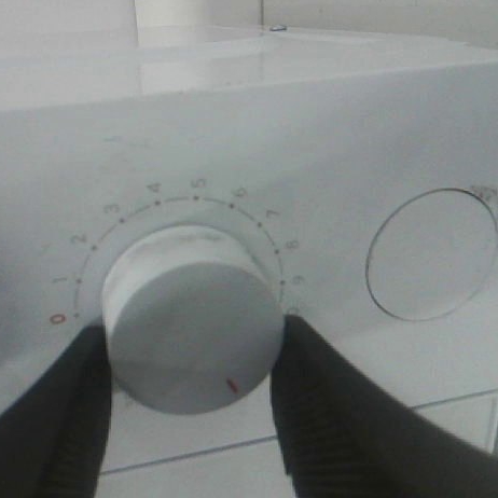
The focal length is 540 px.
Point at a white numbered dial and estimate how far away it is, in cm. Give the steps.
Location: (190, 309)
Endpoints: (178, 227), (208, 412)
Apparent span = √((208 − 178)² + (412 − 227)²) = 187 px
Actual span ≈ 3.9 cm
Depth = focal length × actual span / apparent span = 540 × 3.9 / 187 = 11.3 cm
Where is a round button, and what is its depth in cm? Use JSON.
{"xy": [432, 256], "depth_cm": 13.0}
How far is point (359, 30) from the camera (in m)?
0.241
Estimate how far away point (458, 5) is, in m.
0.182
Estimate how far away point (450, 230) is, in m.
0.129
